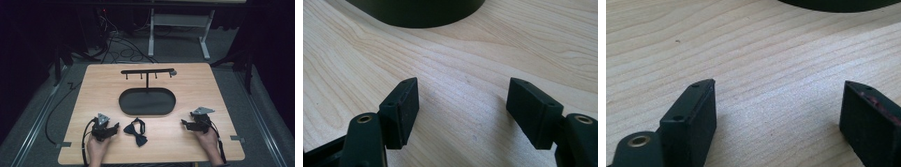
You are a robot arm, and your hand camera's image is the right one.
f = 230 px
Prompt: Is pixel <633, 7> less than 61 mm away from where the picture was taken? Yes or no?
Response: No.

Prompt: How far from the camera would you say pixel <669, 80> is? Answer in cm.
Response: 11.9

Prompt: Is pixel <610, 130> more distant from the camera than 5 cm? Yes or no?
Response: Yes.

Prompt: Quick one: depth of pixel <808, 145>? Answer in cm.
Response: 10.2

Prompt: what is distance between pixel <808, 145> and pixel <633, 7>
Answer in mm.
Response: 133

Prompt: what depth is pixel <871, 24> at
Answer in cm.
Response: 14.0

